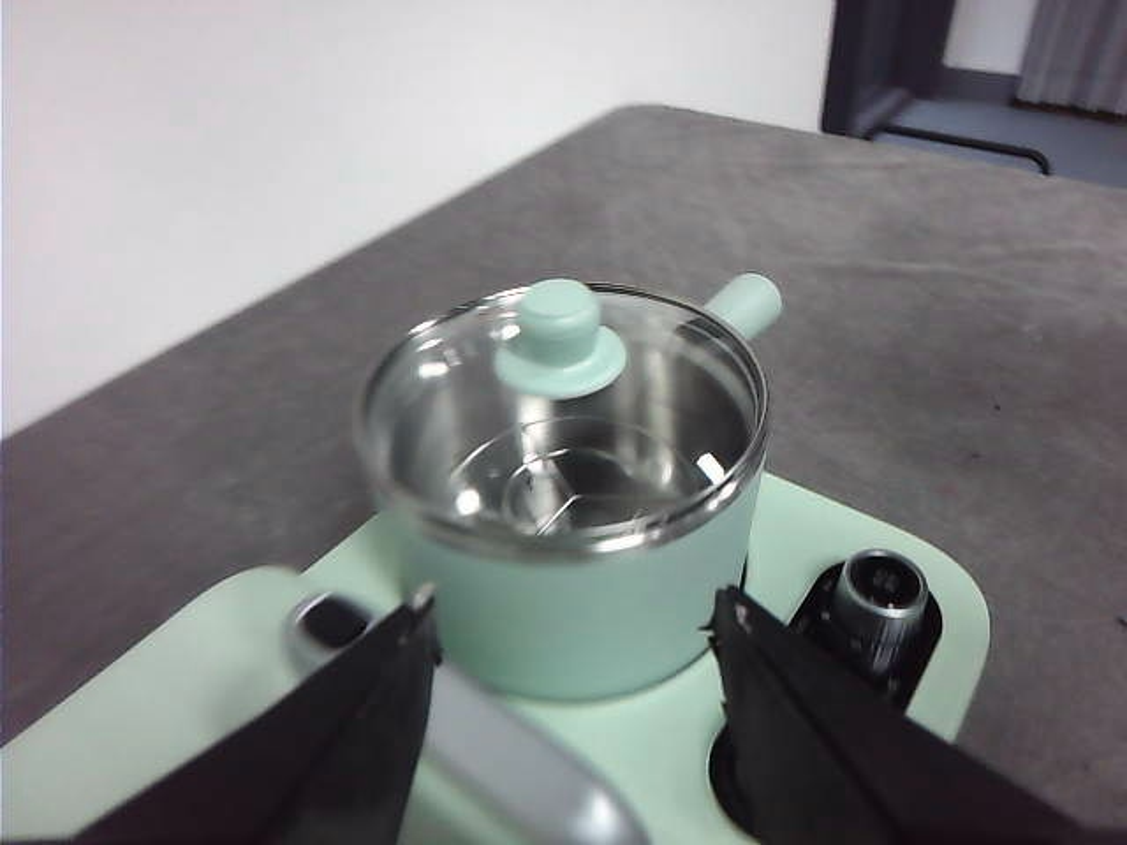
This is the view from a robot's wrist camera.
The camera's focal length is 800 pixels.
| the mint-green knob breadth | 42 millimeters |
